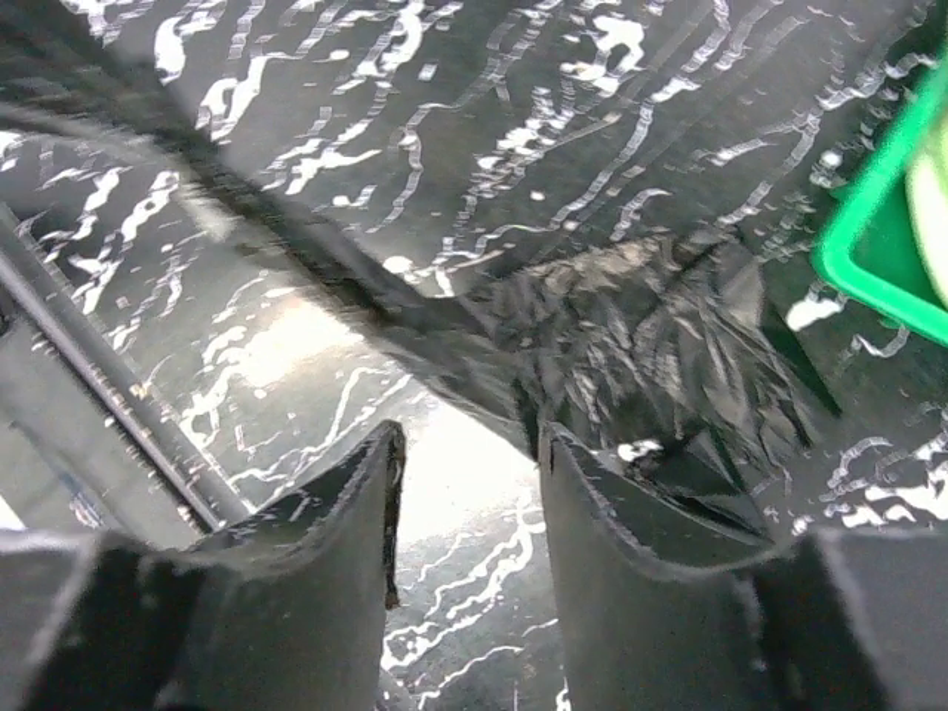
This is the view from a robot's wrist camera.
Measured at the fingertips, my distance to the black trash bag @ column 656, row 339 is 223 millimetres.
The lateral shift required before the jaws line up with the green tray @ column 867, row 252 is 215 millimetres right.
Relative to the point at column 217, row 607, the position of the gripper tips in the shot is higher.
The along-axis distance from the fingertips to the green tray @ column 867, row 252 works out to 166 millimetres.
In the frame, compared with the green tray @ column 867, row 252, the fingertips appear lower.
